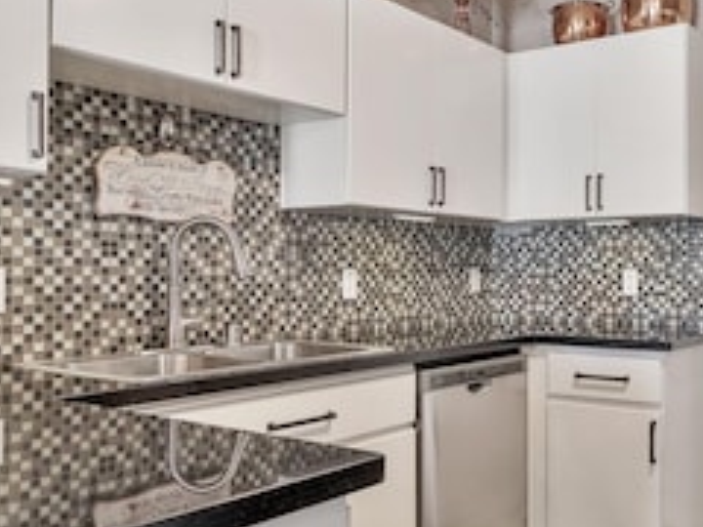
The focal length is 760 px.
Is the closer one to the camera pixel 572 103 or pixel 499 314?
pixel 572 103

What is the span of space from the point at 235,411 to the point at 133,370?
43cm

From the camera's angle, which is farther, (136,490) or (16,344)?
(16,344)

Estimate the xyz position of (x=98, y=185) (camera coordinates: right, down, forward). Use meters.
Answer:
(-0.65, -0.21, 2.35)

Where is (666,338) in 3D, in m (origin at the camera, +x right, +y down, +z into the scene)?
(1.16, 0.28, 2.62)

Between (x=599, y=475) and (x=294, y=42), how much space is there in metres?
1.79

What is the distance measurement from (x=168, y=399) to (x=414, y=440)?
86cm

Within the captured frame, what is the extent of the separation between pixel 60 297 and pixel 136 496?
1.50m

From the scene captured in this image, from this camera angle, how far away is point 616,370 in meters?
2.61

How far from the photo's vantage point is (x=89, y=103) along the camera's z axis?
2.36m

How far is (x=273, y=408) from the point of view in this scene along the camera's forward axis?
2055 millimetres

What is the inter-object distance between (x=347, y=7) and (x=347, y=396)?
125 cm

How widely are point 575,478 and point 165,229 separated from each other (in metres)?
1.64

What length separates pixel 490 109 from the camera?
10.4ft

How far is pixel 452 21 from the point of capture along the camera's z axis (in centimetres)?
338

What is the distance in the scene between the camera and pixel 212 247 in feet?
8.61

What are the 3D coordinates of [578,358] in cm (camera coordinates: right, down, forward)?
(85, 36, 271)

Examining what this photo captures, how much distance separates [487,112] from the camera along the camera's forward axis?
3.15m

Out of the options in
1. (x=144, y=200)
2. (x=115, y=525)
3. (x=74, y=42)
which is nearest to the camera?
(x=115, y=525)

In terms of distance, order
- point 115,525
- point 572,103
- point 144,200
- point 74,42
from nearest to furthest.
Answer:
point 115,525
point 74,42
point 144,200
point 572,103

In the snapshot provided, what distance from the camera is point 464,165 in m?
3.03

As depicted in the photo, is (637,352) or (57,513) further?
(637,352)

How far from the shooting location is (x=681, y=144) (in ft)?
9.02
